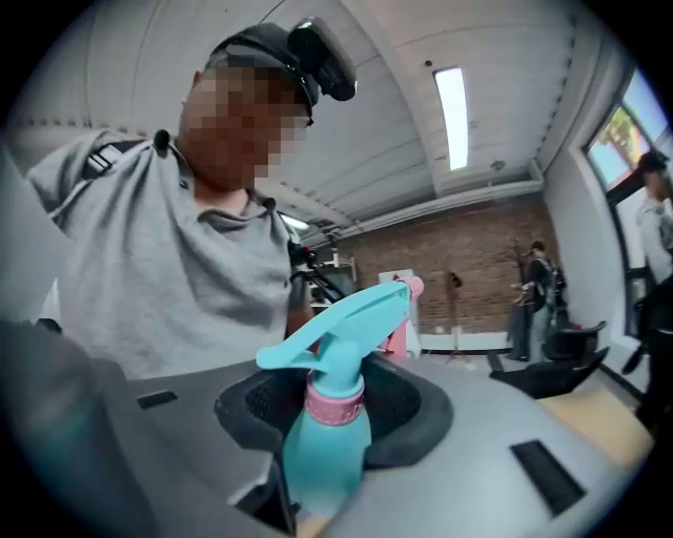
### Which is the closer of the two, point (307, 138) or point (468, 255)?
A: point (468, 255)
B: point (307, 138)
B

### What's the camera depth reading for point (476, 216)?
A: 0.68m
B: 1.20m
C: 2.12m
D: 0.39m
C

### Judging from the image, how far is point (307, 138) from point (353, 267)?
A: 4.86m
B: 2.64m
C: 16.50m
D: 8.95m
B

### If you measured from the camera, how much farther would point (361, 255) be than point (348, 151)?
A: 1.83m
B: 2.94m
A

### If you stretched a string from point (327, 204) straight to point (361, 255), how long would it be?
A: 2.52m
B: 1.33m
B

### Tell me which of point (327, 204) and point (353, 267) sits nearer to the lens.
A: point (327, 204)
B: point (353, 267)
A

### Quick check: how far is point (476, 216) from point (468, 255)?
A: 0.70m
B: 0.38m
A

